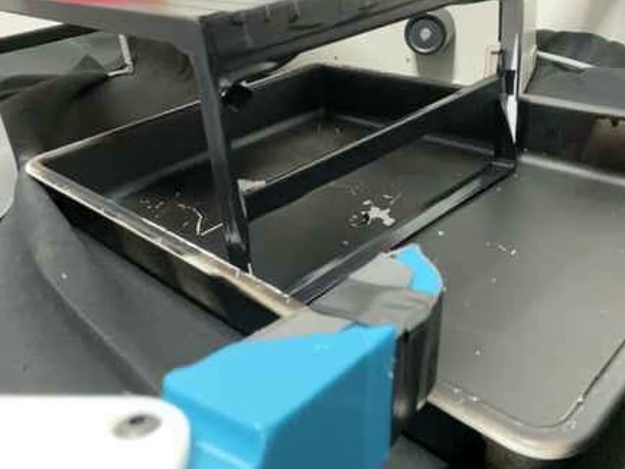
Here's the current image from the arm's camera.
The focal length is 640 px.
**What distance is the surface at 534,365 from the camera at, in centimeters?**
29.5

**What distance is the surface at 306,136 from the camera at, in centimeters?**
56.1

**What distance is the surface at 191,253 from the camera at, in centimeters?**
32.8

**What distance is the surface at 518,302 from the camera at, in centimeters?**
33.4

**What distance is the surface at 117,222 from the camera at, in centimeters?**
36.9

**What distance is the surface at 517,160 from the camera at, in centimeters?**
47.1

